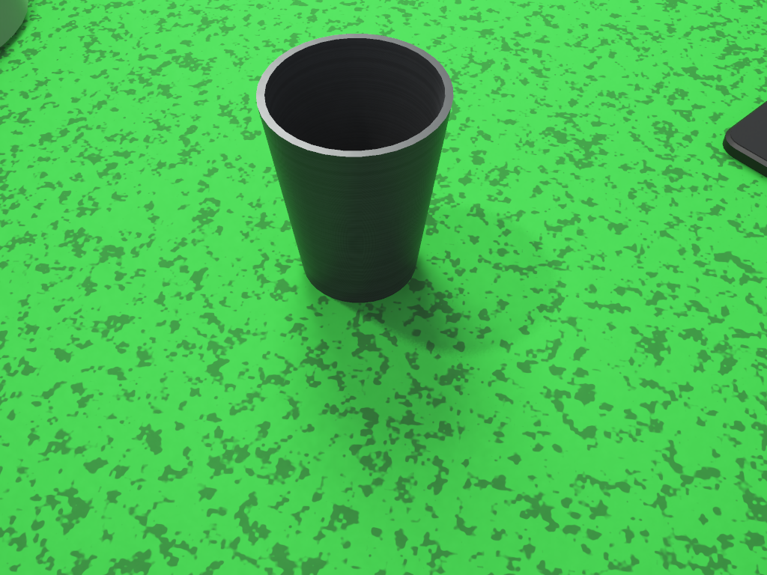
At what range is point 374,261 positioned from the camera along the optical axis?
35.5 cm

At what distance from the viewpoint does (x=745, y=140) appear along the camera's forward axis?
433 mm

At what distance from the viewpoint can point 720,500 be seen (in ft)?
1.05

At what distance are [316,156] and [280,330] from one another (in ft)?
0.30

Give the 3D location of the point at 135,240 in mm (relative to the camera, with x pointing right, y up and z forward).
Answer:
(-110, 21, 402)

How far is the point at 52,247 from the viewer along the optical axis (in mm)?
399

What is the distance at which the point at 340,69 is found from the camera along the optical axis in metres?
0.35

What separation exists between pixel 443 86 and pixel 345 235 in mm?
65

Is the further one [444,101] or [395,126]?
[395,126]

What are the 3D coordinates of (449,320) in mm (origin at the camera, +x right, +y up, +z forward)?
(27, -13, 373)

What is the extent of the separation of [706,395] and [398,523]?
0.13 m

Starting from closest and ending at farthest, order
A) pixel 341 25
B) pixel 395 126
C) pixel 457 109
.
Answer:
pixel 395 126 < pixel 457 109 < pixel 341 25

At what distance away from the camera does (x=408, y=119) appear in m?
0.36

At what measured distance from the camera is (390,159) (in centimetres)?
30.8

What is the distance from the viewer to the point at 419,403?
1.137 feet

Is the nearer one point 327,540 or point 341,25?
point 327,540
